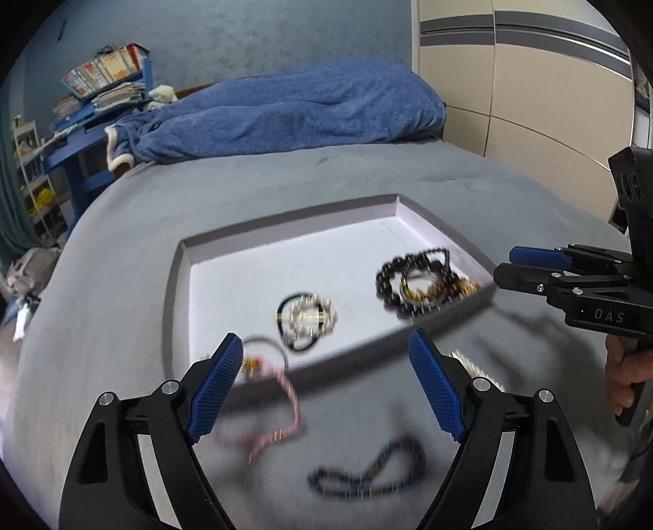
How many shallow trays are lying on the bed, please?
One
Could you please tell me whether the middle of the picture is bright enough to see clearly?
Yes, it's clearly lit
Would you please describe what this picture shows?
A gripper with blue pads is held over a grey bed where bracelets and other jewellery lie in and around a shallow white tray, with a second gripper held by a hand on the right.
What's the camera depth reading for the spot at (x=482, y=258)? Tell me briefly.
About 8.9 inches from the camera.
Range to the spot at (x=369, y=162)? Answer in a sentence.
It's 23.9 inches away.
